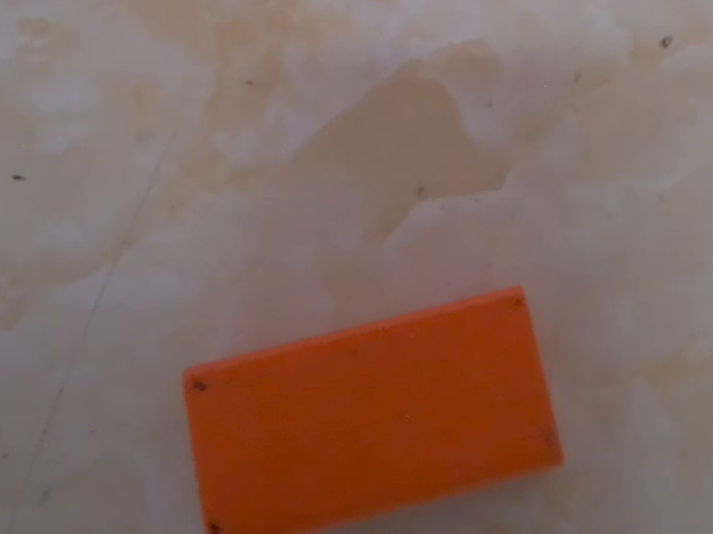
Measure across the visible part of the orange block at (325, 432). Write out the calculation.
Real size ≈ 6.1 cm
Edge pixels: (195, 465), (545, 377)
Apparent size = √((545 − 195)² + (465 − 377)²) = 361 px
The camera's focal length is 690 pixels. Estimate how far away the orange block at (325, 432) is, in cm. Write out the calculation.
Distance = focal length × real size / apparent size = 690 × 6.1 / 361 = 11.7 cm
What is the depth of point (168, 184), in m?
0.138
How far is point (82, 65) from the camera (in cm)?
14.2
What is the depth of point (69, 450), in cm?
12.8
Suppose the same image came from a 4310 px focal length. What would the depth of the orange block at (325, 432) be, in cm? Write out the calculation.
Distance = focal length × real size / apparent size = 4310 × 6.1 / 361 = 72.8 cm
